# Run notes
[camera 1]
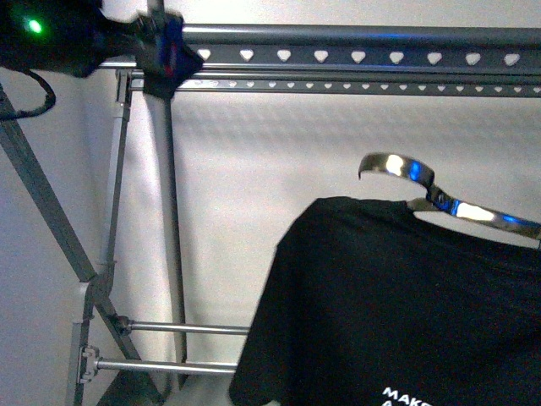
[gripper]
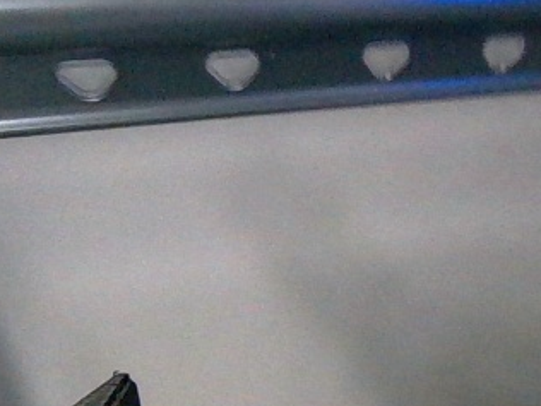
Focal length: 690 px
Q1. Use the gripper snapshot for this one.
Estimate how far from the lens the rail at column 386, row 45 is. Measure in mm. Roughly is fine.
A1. 277 millimetres.

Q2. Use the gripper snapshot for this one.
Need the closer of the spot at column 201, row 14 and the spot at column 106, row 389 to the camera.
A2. The spot at column 106, row 389.

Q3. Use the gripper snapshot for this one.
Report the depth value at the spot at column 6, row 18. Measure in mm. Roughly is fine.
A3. 241 millimetres.

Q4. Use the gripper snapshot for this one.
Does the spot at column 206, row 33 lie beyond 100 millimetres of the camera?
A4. Yes.

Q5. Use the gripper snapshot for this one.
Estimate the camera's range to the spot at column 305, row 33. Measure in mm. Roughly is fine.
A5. 260 millimetres.

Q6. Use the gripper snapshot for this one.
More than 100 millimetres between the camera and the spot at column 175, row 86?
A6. Yes.

